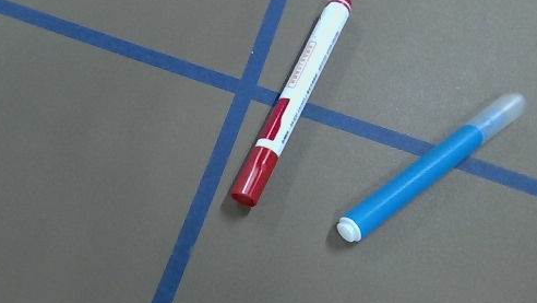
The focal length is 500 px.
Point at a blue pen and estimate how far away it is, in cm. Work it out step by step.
Pixel: (366, 217)
Edge pixels: (423, 155), (440, 177)
Size in the image = sqrt((440 - 423)^2 + (177 - 155)^2) = 28 px
True size: about 1.5 cm
Depth = focal length * true size / size in the image = 500 * 1.5 / 28 = 26.8 cm
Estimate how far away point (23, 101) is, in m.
0.293
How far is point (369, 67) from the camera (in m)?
0.304
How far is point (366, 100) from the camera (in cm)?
29.8
